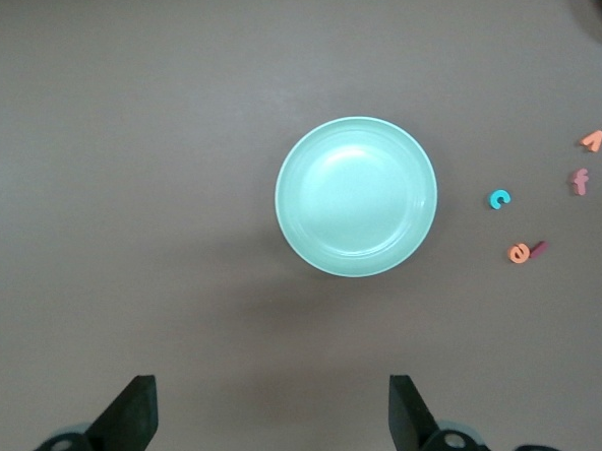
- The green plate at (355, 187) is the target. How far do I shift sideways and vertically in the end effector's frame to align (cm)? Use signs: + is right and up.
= [+8.0, +9.3]
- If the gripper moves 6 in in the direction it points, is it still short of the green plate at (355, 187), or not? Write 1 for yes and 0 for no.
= 1
